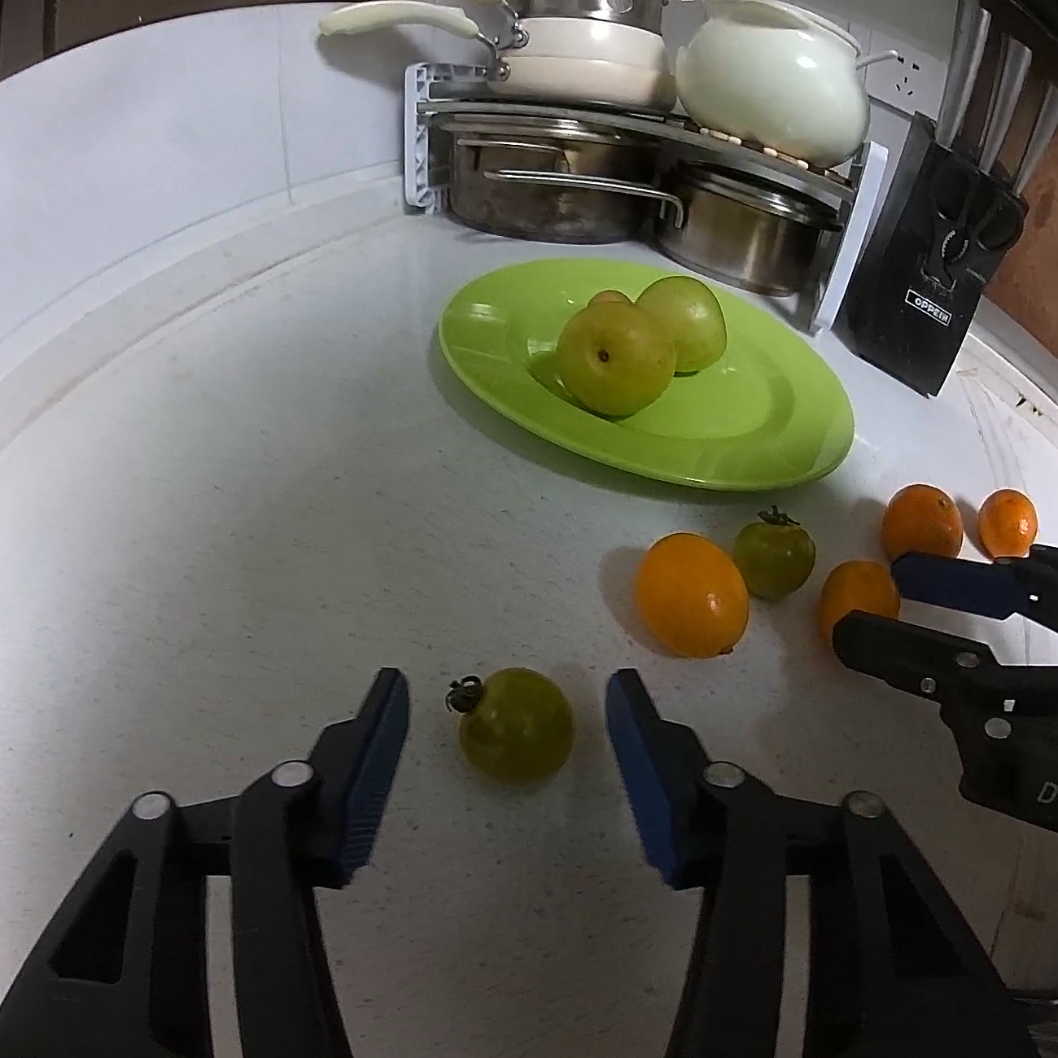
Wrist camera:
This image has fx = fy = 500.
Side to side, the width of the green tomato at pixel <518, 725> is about 0.028 m.
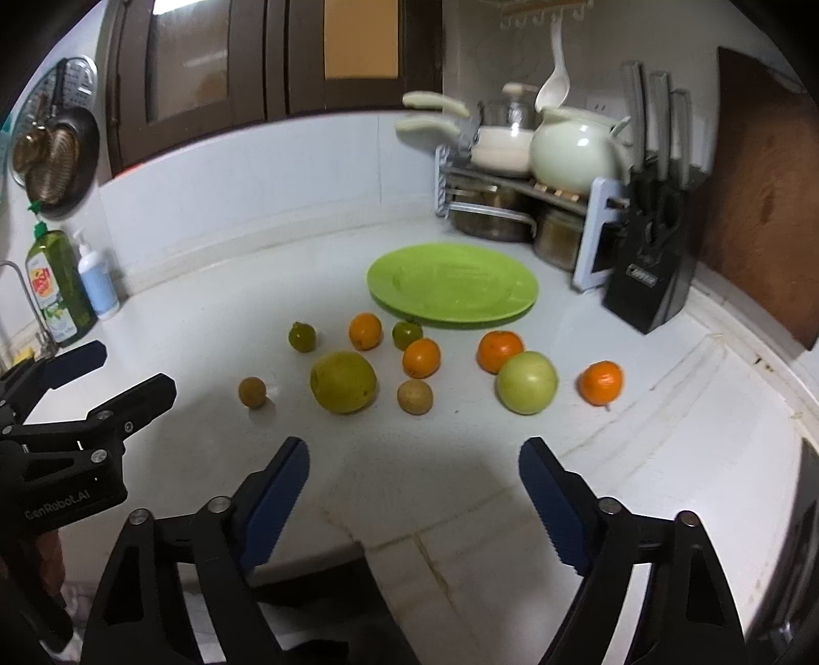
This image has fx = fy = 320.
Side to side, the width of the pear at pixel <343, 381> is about 0.049 m.
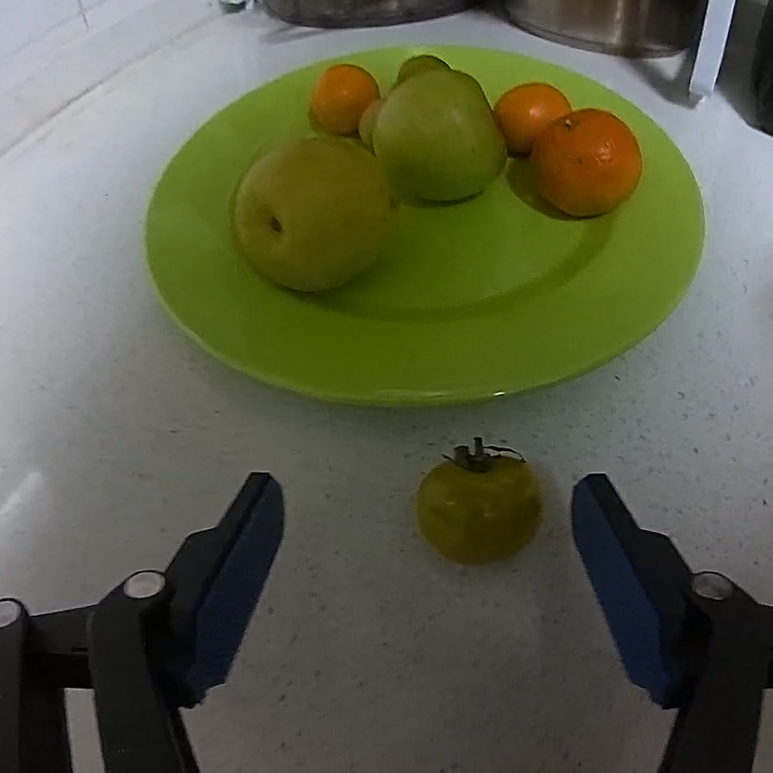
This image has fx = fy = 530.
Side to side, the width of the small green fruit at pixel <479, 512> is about 0.030 m.
